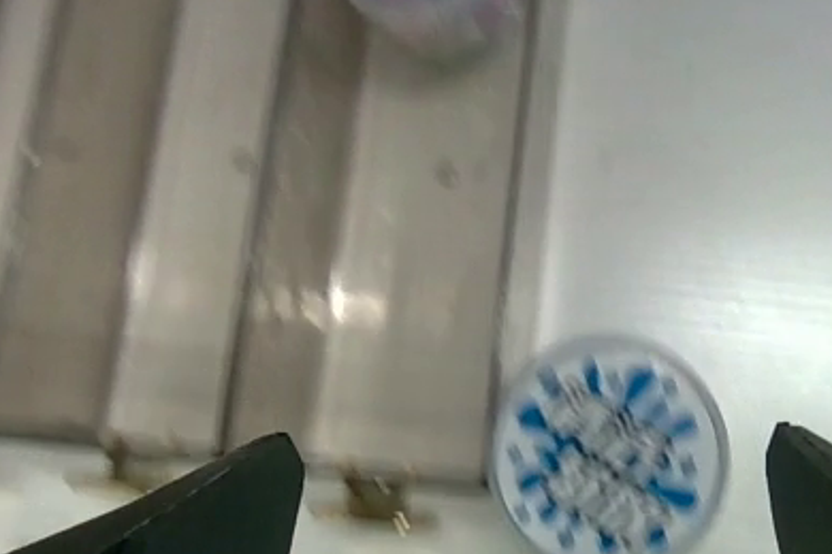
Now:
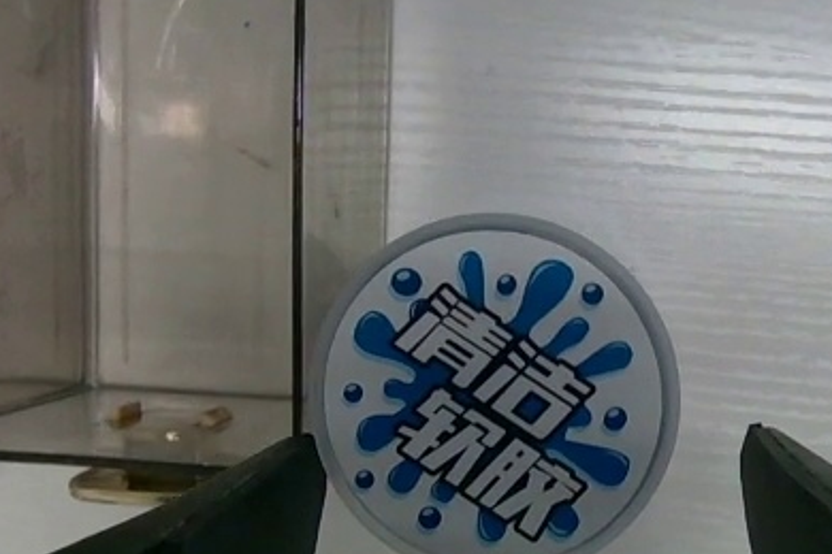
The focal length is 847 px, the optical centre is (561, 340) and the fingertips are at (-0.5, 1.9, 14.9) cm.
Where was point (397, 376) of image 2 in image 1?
[544, 442]
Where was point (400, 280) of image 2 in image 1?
[546, 378]
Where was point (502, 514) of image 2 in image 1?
[613, 537]
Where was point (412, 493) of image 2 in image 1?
[554, 522]
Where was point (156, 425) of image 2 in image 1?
[370, 478]
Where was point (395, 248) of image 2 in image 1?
[544, 357]
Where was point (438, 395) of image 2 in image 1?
[571, 454]
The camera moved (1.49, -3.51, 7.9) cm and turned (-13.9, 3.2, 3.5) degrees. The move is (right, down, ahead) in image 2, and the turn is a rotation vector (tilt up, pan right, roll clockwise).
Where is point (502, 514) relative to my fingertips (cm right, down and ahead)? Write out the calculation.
Match in image 1: (613, 537)
Lens distortion: small
Corrected for the turn = (613, 537) rotated by (13.9, -3.2, -3.5) degrees = (570, 326)
Shift in y = 326 - 514 = -188 px
Pixels from centre = 326 - 340 = -14 px
Depth = (focal length · move down - pixels from centre · move ahead) / shift = (847 · (-3.51) - (-14) · 7.9) / (-188) = (-2972.97 - (-110.6)) / (-188) = -2862.37 / (-188) = 15.2 cm
Right of the camera = (x - centre x) · depth / focal length = (502 - 561) · 15.2 / 847 = -1.1 cm
Down from the camera = (y - centre y) · depth / focal length = (514 - 340) · 15.2 / 847 = 3.1 cm
From the fingertips = (right, down, depth) - fingertips = (-1.1, 3.1, 15.2) - (-0.5, 1.9, 14.9) = (-0.6, 1.2, 0.3) cm
Would closing now pinch that exact spot? yes
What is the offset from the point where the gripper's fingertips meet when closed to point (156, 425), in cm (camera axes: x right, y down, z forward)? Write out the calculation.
Match in image 1: (370, 478)
Lens distortion: small
Corrected for the turn = (370, 478) rotated by (13.9, -3.2, -3.5) degrees = (324, 285)
Shift in x = 324 - 156 = 168 px
Pixels from centre = 324 - 561 = -237 px
Depth = (focal length · move right - pixels from centre · move ahead) / shift = (847 · 1.49 - (-237) · 7.9) / 168 = (1262.03 - (-1872.3)) / 168 = 3134.33 / 168 = 18.7 cm
Right of the camera = (x - centre x) · depth / focal length = (156 - 561) · 18.7 / 847 = -8.9 cm
Down from the camera = (y - centre y) · depth / focal length = (425 - 340) · 18.7 / 847 = 1.9 cm
From the fingertips = (right, down, depth) - fingertips = (-8.9, 1.9, 18.7) - (-0.5, 1.9, 14.9) = (-8.4, 0.0, 3.8) cm
Would closing now pinch that exact spot? no
